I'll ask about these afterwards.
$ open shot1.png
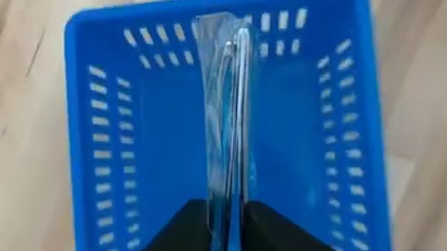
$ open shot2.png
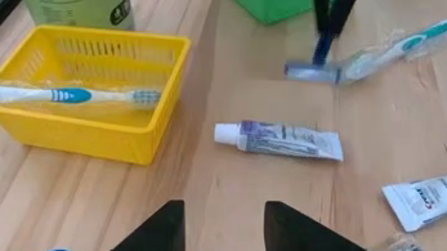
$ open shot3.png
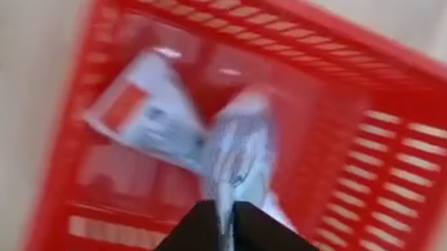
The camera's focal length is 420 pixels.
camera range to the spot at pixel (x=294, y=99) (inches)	7.7
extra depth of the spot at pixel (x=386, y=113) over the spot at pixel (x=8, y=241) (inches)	1.4
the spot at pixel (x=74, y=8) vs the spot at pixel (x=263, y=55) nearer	spot at pixel (x=74, y=8)
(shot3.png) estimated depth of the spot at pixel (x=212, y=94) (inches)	7.2
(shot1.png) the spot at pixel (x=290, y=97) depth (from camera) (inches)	8.0
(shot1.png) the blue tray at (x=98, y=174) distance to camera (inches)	6.4
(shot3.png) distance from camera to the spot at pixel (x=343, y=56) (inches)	6.4
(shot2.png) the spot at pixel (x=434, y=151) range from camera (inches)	13.5
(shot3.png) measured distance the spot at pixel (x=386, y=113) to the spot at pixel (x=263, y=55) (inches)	2.6
